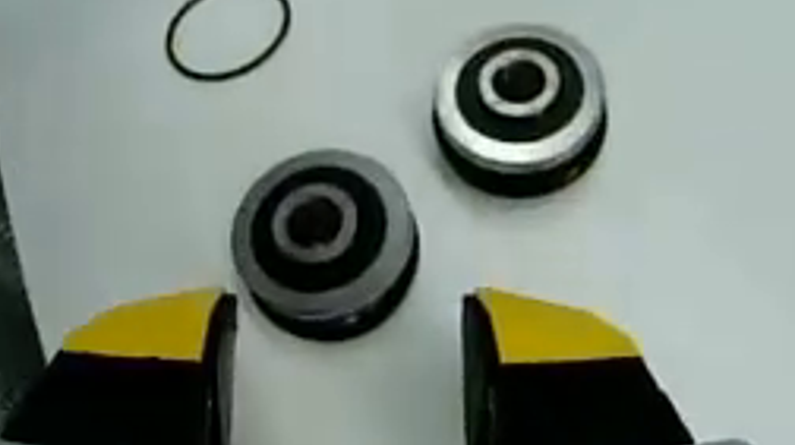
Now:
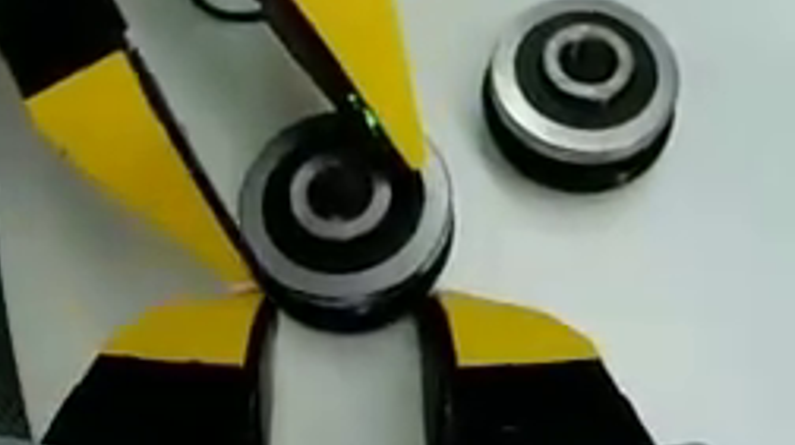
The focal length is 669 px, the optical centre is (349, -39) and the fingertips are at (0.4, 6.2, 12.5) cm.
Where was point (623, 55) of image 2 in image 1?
[550, 74]
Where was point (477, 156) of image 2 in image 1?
[433, 174]
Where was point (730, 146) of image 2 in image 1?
[669, 141]
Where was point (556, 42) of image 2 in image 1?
[490, 69]
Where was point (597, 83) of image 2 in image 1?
[528, 101]
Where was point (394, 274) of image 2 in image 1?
[370, 288]
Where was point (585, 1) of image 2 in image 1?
[517, 28]
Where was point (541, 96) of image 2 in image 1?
[479, 118]
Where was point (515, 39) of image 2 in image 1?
[455, 69]
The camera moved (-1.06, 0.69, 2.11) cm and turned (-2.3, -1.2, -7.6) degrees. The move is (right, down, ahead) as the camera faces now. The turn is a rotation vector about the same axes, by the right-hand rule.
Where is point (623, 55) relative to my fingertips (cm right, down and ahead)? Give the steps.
In image 1: (550, 74)
Lens distortion: too large to triangulate
Estimated depth ≈ 13.2 cm
Right of the camera ≈ 5.8 cm
Down from the camera ≈ 2.0 cm
Offset = (right, down, depth) − fingertips = (5.8, 2.0, 13.2) − (0.4, 6.2, 12.5) = (5.4, -4.2, 0.7) cm
Between the fingers? no
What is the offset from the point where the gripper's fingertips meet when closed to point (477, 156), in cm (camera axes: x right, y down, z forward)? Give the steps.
In image 1: (433, 174)
Lens distortion: small
With the camera's turn undone = (433, 174) rotated by (2.3, 1.2, 7.6) degrees = (419, 155)
Shift in x = 419 − 477 = -58 px
Pixels from centre = 419 − 349 = 70 px
Depth = (focal length × move right − pixels from centre × move ahead) / shift = (669 × (-1.06) − 70 × 2.11) / (-58) = (-709.14 − 147.7) / (-58) = -856.84 / (-58) = 14.8 cm
Right of the camera ≈ 3.0 cm
Down from the camera ≈ 4.5 cm
Offset = (right, down, depth) − fingertips = (3.0, 4.5, 14.8) − (0.4, 6.2, 12.5) = (2.6, -1.7, 2.3) cm
Between the fingers? no
